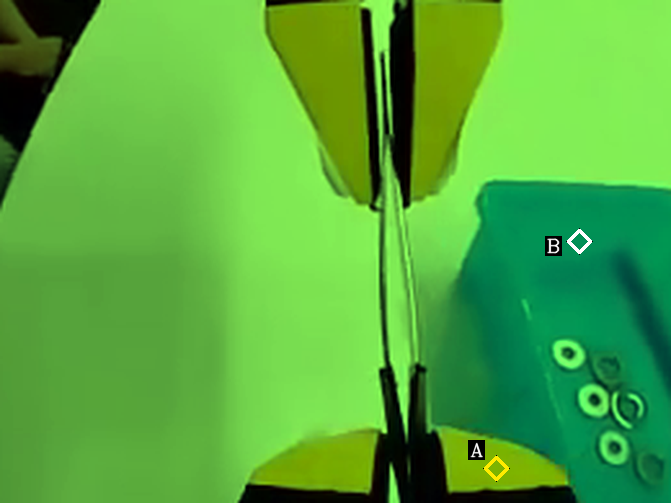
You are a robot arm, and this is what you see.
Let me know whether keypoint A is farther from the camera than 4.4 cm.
Yes.
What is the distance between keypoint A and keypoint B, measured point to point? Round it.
Roughly 19 cm.
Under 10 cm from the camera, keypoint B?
No.
